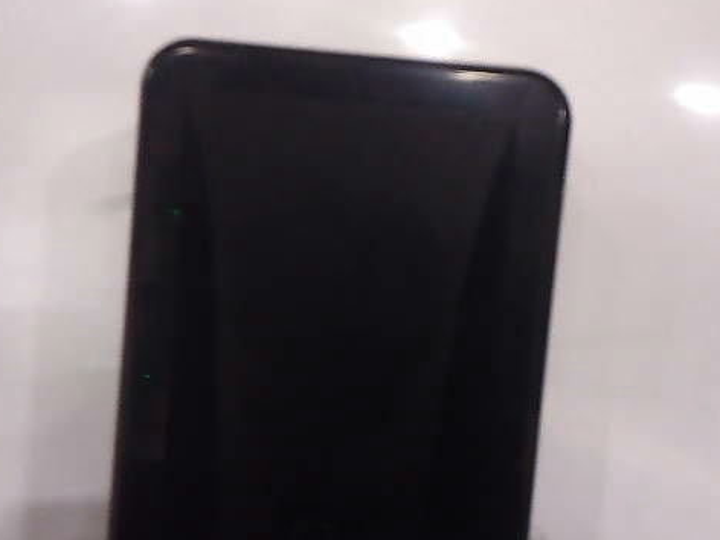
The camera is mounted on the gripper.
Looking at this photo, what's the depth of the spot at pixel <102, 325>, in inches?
The spot at pixel <102, 325> sits about 4.1 in away.
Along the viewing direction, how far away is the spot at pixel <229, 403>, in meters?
About 0.083 m from the camera.
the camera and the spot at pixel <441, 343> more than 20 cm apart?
No
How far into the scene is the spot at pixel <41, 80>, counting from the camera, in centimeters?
Close to 10.1 cm.
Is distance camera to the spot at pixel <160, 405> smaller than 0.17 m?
Yes
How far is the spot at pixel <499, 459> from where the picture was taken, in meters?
The depth is 0.084 m.
